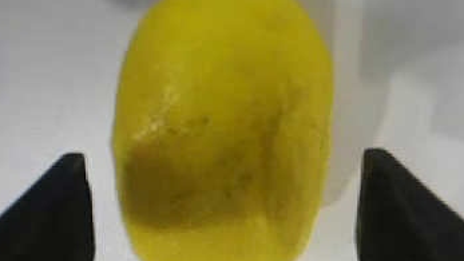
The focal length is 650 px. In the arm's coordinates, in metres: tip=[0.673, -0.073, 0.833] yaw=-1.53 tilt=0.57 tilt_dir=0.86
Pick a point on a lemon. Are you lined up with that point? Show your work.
Lemon: at (221, 122)
Going straight down, the gripper lands at: (246, 181)
Error right in the image ≈ -0.005 m
Error up in the image ≈ 0.011 m
Image right, in the arm's axes = (cos(yaw), sin(yaw)) = (cos(-1.53), sin(-1.53)) = (0.041, -0.999)
Image up, in the arm's axes = (-sin(yaw), cos(yaw)) = (0.999, 0.041)
Move = error right · image right + error up · image up = -0.005 · (0.041, -0.999) + 0.011 · (0.999, 0.041) = (0.011, 0.005) m
Goal = tip + move = (0.673, -0.073) + (0.011, 0.005) = (0.684, -0.068) m
Length of the move = √(0.011² + 0.005²) = 0.012 m
Lined up (within 0.02 m)? 0.012 < 0.02, so yes
